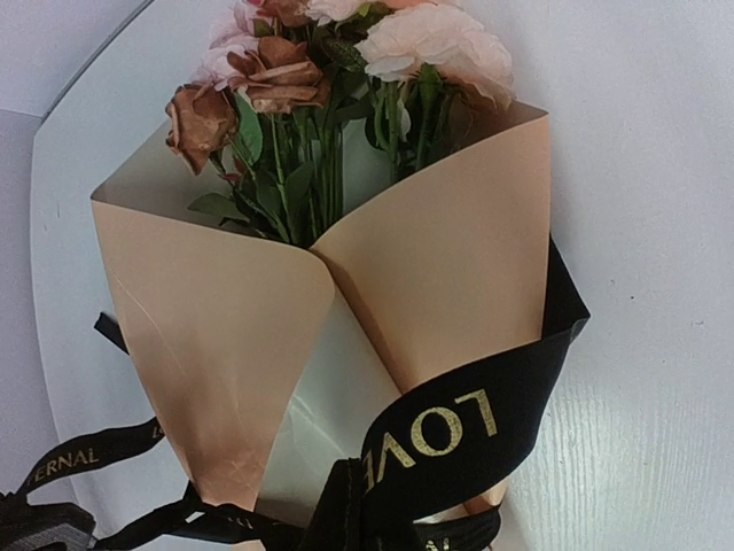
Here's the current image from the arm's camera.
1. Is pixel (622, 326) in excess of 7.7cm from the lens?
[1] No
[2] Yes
2
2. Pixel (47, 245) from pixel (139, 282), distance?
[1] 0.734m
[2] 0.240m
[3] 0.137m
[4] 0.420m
4
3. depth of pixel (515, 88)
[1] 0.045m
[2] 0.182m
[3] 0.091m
2
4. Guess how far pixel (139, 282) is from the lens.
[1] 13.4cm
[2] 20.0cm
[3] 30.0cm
2
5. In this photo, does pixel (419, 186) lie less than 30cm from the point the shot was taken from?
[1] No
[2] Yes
2
